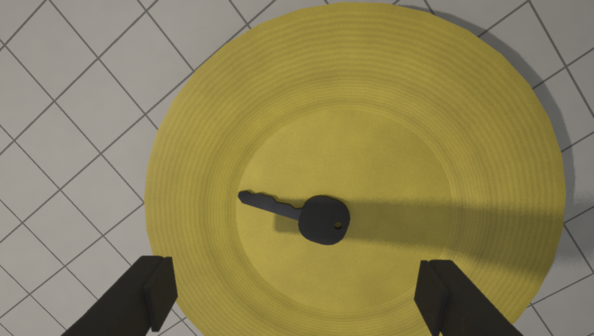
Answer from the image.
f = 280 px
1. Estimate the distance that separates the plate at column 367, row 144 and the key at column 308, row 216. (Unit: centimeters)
4.5
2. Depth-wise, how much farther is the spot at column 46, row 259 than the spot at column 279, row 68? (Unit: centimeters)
4.4
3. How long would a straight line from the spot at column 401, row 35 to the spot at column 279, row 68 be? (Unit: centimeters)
5.0
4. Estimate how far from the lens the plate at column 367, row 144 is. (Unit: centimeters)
13.2
